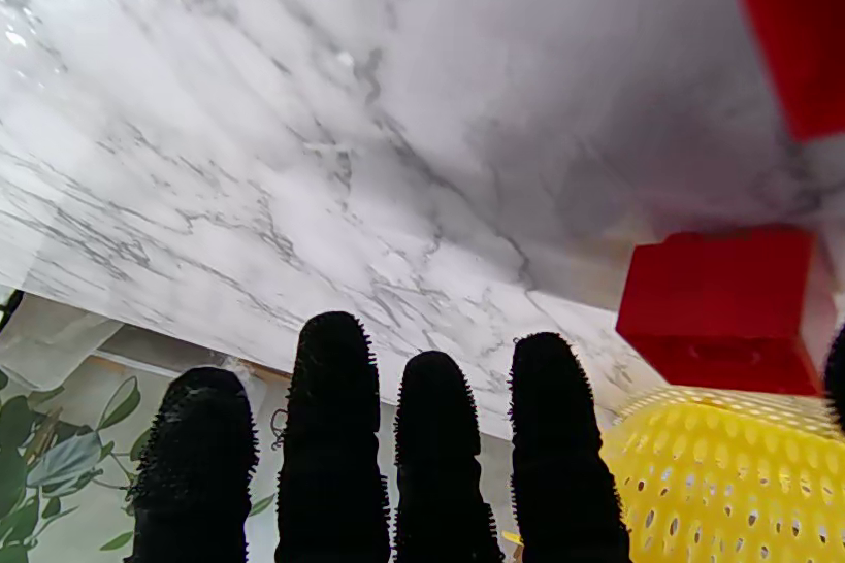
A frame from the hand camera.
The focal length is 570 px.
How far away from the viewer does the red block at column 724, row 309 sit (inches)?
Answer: 3.9
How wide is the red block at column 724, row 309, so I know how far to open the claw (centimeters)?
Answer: 3.1
